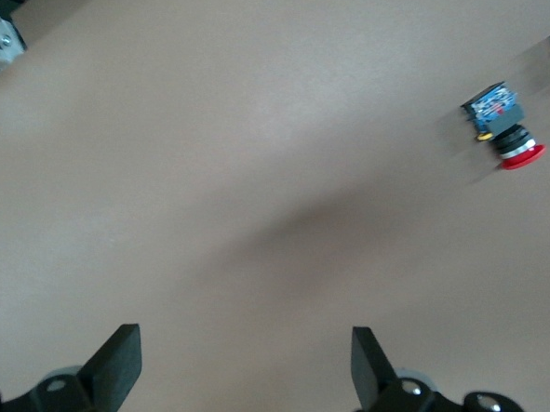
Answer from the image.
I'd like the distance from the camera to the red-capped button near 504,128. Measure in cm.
Around 33.0cm
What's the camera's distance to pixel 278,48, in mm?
Around 366mm
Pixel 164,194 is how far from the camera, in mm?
Around 419mm
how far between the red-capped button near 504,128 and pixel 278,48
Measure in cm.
Around 22.9cm
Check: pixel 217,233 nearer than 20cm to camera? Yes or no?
No
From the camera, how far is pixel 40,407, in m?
Around 0.095m
